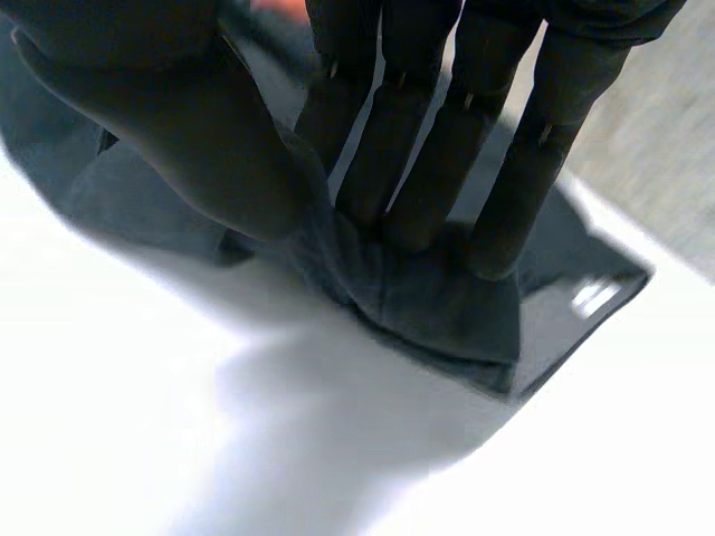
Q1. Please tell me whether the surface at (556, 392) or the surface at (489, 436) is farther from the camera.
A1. the surface at (556, 392)

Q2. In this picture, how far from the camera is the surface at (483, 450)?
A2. 20.9 centimeters

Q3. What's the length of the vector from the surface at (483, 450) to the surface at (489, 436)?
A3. 1.0 centimeters

